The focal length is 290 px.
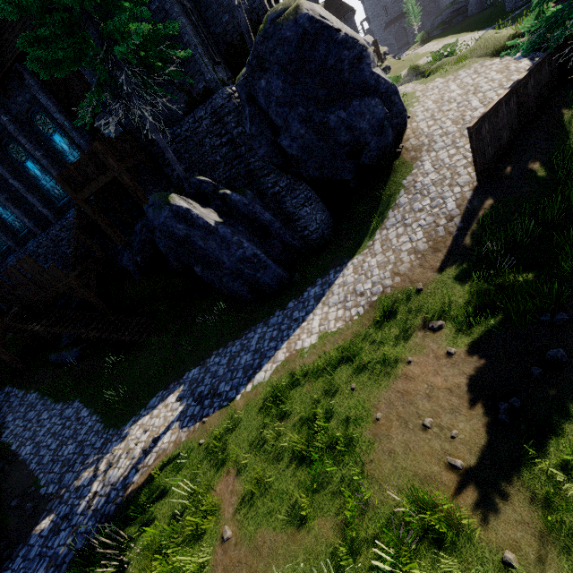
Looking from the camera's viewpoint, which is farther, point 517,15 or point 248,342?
point 517,15

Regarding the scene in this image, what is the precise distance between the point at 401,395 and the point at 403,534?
2.66 metres

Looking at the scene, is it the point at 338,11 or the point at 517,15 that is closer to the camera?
the point at 517,15

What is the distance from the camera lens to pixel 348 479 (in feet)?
20.2

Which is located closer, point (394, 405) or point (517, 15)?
point (394, 405)

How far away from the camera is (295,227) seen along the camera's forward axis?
14.8 m

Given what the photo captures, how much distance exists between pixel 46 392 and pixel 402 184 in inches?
837

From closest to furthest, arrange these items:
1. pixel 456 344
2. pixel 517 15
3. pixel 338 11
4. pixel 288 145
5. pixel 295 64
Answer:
1. pixel 456 344
2. pixel 295 64
3. pixel 288 145
4. pixel 517 15
5. pixel 338 11

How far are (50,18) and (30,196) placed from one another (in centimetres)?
1262

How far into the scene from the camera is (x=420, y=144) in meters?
12.8

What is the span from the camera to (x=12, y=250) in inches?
840

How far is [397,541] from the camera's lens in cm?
496

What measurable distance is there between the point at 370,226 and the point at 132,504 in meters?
12.9

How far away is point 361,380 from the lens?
782 cm

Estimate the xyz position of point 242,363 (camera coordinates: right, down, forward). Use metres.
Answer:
(-1.70, 2.97, 10.98)

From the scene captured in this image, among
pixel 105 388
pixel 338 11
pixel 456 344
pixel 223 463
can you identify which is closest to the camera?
pixel 456 344

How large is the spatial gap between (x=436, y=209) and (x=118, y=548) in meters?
14.2

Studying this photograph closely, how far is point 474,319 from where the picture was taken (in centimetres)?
747

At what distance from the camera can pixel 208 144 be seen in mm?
14195

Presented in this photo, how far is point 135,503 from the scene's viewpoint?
8586 millimetres

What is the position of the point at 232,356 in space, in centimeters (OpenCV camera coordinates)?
(-220, 286, 1166)

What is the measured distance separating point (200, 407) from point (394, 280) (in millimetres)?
8165

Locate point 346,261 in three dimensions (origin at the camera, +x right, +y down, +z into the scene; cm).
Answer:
(254, -105, 1220)
